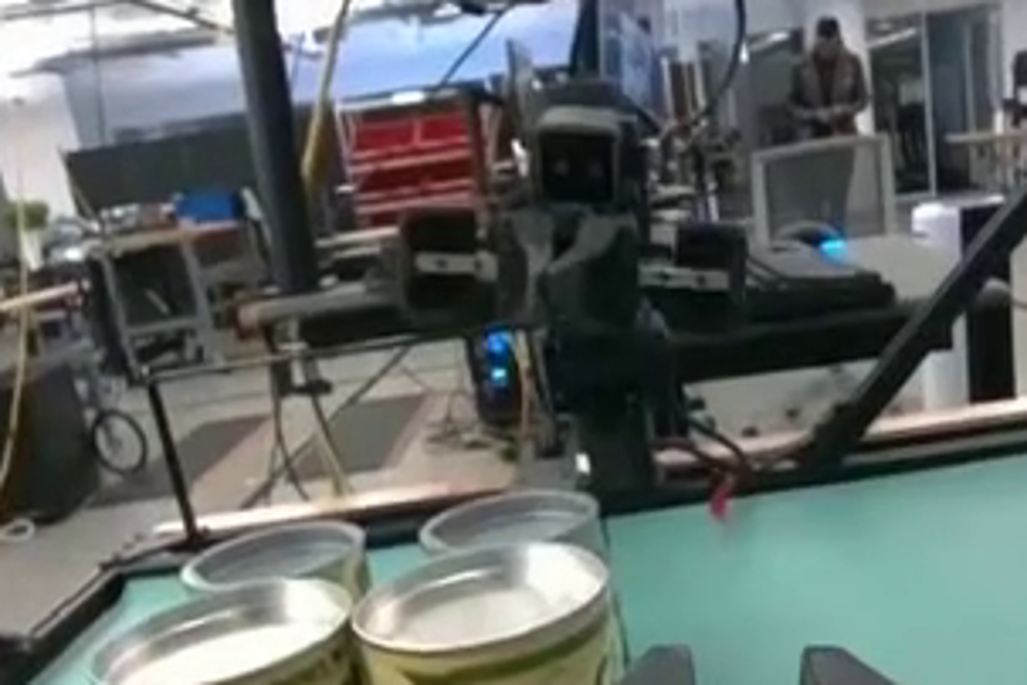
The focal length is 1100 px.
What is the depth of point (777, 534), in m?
0.69
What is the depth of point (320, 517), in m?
0.84
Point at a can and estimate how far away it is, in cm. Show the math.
Location: (489, 625)
Endpoints: (354, 630), (618, 630)
Apparent span = 618 - 354 = 264 px
True span ≈ 6.5 cm
Distance = focal length × true span / apparent span = 1100 × 6.5 / 264 = 27.1 cm
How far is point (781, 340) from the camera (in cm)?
111.5
